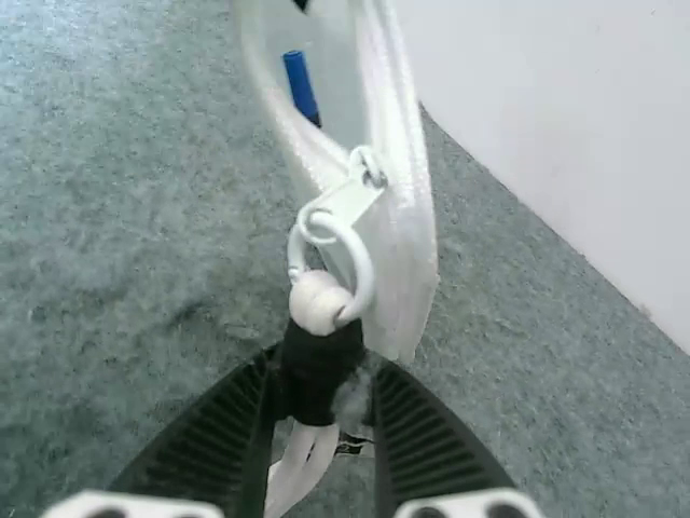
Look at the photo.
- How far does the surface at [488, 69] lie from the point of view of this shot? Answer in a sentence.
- The surface at [488, 69] has a depth from the camera of 18.3 inches.
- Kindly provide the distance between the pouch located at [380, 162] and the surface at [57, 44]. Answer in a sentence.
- The estimated distance from the surface at [57, 44] to the pouch located at [380, 162] is 13.5 inches.
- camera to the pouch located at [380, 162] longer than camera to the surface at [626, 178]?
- Nope.
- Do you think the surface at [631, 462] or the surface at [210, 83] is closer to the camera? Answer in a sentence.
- Of the surface at [631, 462] and the surface at [210, 83], the one in front from the camera's view is the surface at [631, 462].
